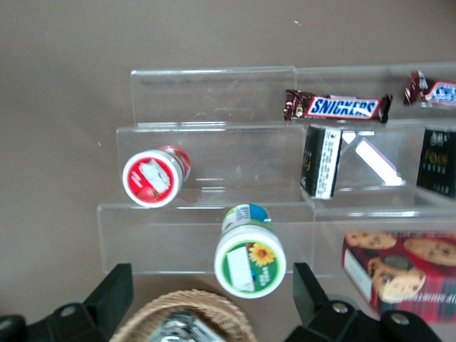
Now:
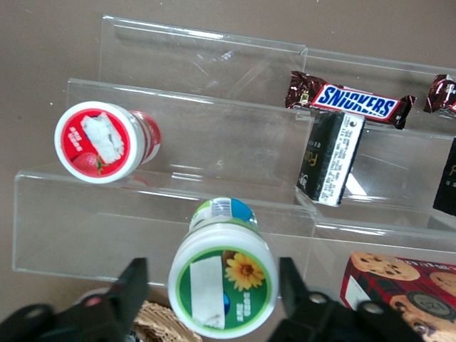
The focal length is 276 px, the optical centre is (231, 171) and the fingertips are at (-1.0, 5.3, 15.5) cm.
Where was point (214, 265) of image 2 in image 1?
[241, 252]
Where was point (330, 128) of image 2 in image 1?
[316, 141]
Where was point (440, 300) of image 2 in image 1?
[405, 258]
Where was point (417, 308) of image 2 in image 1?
[385, 265]
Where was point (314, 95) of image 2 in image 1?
[307, 107]
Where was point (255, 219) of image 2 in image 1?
[268, 218]
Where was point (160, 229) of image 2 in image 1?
[201, 232]
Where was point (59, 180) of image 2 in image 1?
[127, 207]
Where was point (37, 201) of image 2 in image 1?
[113, 223]
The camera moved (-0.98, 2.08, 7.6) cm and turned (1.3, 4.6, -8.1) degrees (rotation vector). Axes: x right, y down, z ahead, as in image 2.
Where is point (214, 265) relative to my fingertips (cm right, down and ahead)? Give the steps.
Same point in image 1: (241, 252)
Lens distortion: small
With the camera's turn undone = (241, 252) rotated by (-1.3, -4.6, 8.1) degrees = (207, 258)
Parallax in x = 207 - 214 = -7 px, too small to triangulate
Depth by eye: about 13.0 cm
Right of the camera = (x - centre x) * depth / focal length = (214 - 231) * 13.0 / 276 = -0.8 cm
Down from the camera = (y - centre y) * depth / focal length = (265 - 171) * 13.0 / 276 = 4.4 cm
Offset = (right, down, depth) - fingertips = (-0.8, 4.4, 13.0) - (-1.0, 5.3, 15.5) = (0.2, -0.9, -2.5) cm
Between the fingers? maybe
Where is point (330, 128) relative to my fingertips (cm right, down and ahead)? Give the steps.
Same point in image 1: (316, 141)
Lens distortion: small
With the camera's turn undone = (316, 141) rotated by (-1.3, -4.6, 8.1) degrees = (295, 158)
Parallax in x = 295 - 330 = -35 px
Pixels from centre = 295 - 231 = 64 px
Depth = (focal length * move right - pixels from centre * move ahead) / parallax = (276 * (-0.98) - 64 * 7.6) / (-35) = (-270.48 - 486.4) / (-35) = -756.88 / (-35) = 21.6 cm
Right of the camera = (x - centre x) * depth / focal length = (330 - 231) * 21.6 / 276 = 7.7 cm
Down from the camera = (y - centre y) * depth / focal length = (128 - 171) * 21.6 / 276 = -3.4 cm
Offset = (right, down, depth) - fingertips = (7.7, -3.4, 21.6) - (-1.0, 5.3, 15.5) = (8.7, -8.7, 6.1) cm
Between the fingers? no
